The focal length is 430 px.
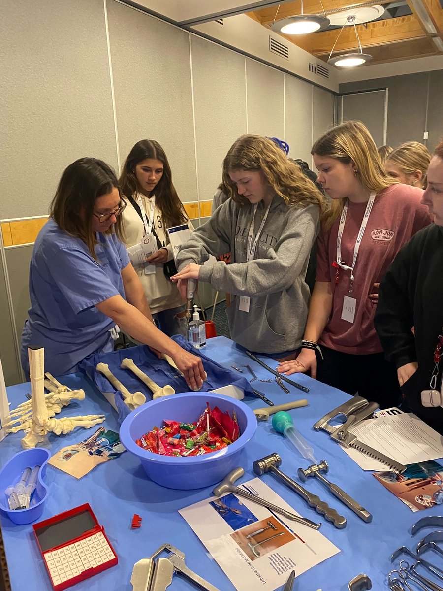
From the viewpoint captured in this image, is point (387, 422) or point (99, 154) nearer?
point (387, 422)

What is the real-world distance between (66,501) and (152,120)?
3.22 metres

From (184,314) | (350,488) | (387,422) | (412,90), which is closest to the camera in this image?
(350,488)

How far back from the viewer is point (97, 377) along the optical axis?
1492 mm

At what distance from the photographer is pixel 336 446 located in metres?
1.16

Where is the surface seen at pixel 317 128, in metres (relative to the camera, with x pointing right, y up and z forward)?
(1.49, 2.59, 6.66)

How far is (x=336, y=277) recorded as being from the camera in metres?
1.71

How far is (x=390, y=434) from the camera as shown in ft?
3.91

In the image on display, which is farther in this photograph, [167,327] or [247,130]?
[247,130]

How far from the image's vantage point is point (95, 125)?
304cm

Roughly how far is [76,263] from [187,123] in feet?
9.52

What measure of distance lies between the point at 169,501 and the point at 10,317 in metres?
2.12

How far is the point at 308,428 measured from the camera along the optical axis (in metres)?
1.25

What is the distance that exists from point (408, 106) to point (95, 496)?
7.39 meters

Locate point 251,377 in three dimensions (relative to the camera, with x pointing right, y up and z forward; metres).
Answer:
(0.11, -0.30, 1.58)

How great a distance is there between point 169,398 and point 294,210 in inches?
34.7

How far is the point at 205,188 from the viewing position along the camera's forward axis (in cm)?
436

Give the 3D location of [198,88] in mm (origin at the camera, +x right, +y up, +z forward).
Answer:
(-215, 1939, 4027)

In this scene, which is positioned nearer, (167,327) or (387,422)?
(387,422)

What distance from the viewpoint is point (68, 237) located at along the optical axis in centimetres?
150

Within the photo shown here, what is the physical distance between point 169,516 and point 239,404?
12.8 inches

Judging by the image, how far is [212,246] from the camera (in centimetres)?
199

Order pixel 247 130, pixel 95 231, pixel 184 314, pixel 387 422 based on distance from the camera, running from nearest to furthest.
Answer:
pixel 387 422
pixel 95 231
pixel 184 314
pixel 247 130
